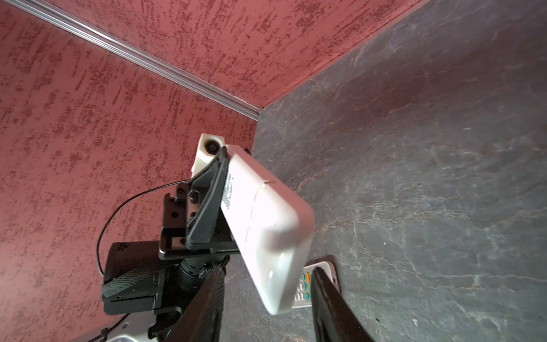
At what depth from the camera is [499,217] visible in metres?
0.208

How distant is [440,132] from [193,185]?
304 mm

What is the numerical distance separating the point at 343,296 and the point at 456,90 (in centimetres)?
30.2

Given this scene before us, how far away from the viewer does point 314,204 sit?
0.416 metres

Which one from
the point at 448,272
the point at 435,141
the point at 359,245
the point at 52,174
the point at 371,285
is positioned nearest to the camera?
the point at 448,272

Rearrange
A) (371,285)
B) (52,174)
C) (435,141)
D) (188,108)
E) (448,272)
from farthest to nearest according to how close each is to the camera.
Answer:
(188,108)
(52,174)
(371,285)
(435,141)
(448,272)

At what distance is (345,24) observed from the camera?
414 mm

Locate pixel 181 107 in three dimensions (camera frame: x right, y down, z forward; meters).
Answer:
(-0.320, -0.207, 0.684)

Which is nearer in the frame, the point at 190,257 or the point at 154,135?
the point at 190,257

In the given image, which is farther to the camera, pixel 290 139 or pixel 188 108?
pixel 188 108

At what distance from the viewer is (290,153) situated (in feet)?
1.752

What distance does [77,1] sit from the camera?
469 millimetres

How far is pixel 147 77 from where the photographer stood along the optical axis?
0.632 m

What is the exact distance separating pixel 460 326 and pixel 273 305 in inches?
8.96

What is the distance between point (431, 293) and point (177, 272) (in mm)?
288

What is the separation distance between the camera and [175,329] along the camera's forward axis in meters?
0.063

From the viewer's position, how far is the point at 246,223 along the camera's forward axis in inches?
4.97

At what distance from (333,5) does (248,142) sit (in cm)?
51.6

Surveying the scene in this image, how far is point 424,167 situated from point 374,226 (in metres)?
0.099

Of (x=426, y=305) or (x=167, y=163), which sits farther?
(x=167, y=163)

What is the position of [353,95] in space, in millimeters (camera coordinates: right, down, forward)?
(155, -139, 400)

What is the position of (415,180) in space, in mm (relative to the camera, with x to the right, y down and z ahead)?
(184, 11, 275)

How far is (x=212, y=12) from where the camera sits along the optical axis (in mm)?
435
